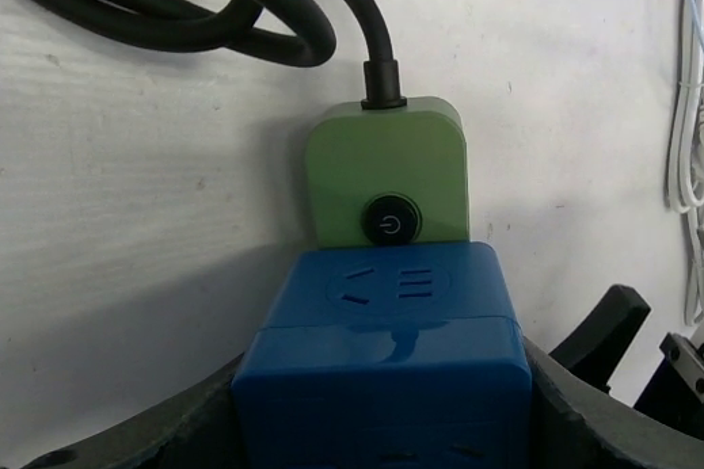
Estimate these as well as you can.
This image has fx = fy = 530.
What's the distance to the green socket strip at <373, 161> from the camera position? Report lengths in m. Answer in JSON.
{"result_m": 0.147}
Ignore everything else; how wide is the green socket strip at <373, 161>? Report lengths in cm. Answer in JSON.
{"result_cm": 4.4}
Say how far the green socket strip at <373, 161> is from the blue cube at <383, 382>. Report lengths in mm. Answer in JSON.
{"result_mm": 68}
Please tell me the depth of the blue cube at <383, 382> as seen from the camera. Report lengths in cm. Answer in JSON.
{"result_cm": 10.1}
